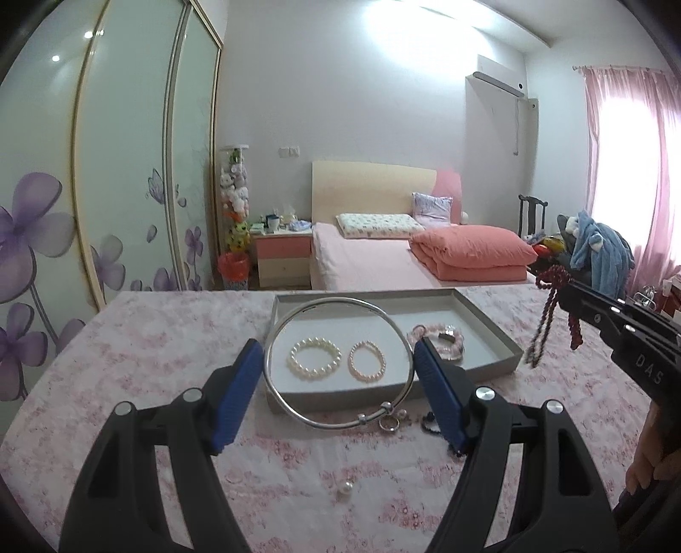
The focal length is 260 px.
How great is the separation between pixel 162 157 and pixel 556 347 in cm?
178.5

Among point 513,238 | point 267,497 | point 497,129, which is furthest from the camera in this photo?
point 497,129

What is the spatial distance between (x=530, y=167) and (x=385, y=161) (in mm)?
1982

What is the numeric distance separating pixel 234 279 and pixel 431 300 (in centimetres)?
177.8

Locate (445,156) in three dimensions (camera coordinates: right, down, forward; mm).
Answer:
(1060, -1212, 2260)

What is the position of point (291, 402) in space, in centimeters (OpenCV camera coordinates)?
(-4.7, 12.2, 23.3)

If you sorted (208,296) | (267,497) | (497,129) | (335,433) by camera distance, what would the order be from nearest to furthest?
(267,497) → (335,433) → (208,296) → (497,129)

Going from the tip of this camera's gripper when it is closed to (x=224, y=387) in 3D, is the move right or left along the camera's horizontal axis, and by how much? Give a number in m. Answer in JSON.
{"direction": "left", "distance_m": 0.039}

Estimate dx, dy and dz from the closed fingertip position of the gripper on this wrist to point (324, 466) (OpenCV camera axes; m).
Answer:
(-0.013, 0.132, 0.056)

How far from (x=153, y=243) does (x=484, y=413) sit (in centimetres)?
150.6

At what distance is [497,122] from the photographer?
216.8 cm

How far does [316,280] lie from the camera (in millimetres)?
1719

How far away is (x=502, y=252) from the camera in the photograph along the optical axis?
1.262 metres

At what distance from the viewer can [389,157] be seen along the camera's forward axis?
220.0cm

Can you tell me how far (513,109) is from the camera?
83.36 inches

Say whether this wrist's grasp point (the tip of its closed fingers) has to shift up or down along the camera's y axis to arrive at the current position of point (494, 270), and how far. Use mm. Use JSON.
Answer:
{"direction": "up", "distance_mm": 74}

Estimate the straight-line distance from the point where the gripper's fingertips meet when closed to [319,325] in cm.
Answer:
26.9

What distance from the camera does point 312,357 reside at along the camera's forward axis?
1.069 feet

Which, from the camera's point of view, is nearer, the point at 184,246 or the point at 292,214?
the point at 184,246

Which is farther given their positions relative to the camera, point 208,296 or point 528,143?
point 528,143

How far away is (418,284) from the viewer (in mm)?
1283

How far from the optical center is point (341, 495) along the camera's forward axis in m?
0.160

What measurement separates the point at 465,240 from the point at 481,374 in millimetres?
1194

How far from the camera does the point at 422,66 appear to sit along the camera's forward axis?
1856 mm

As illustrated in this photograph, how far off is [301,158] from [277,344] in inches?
82.54

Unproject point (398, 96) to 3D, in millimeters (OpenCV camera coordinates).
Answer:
(551, -1696, 1975)

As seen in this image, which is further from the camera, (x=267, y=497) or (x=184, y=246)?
(x=184, y=246)
